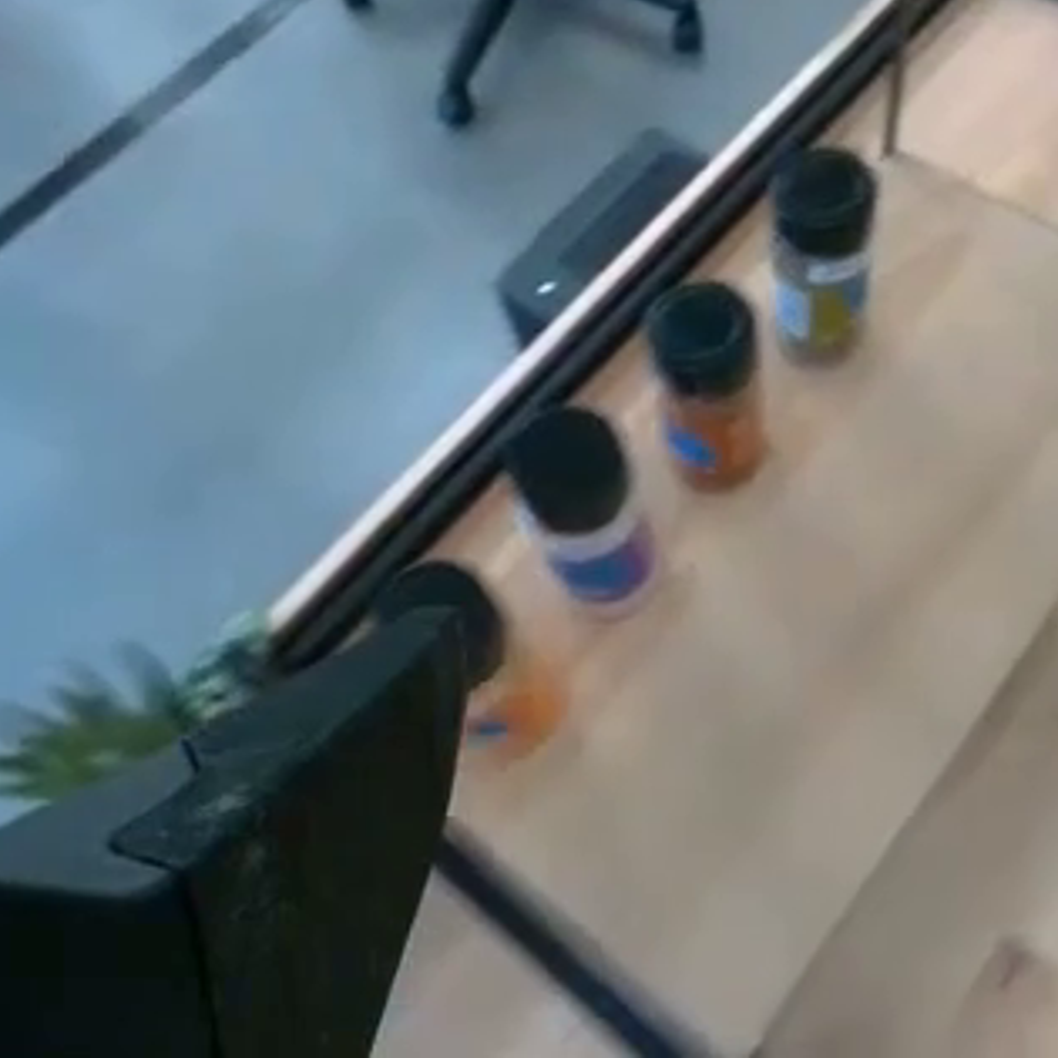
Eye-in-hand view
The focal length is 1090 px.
gripper aperture needed for the orange-labelled jar located at [703, 330]? In cm, please. No need to be exact. Digits only. -> 4
gripper aperture needed for the black cap located at [569, 471]? In cm, please. No need to be exact. Digits only. -> 4
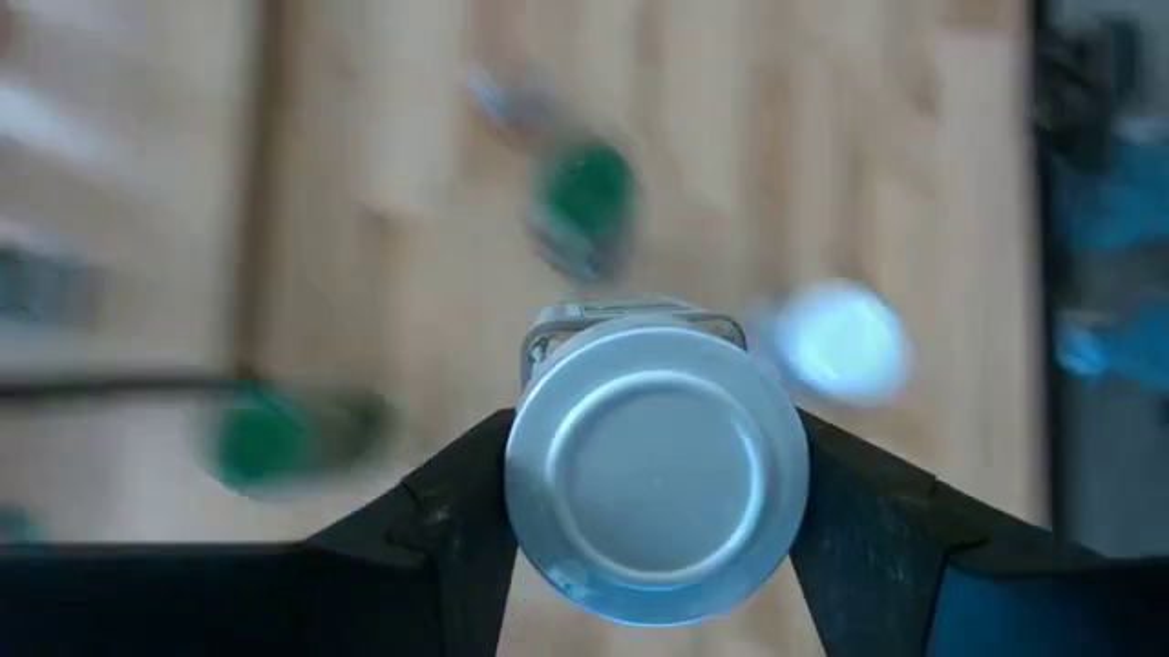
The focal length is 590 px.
gripper aperture needed for the cap located at [654, 473]? In cm, please. No need to be exact. Digits only. -> 4
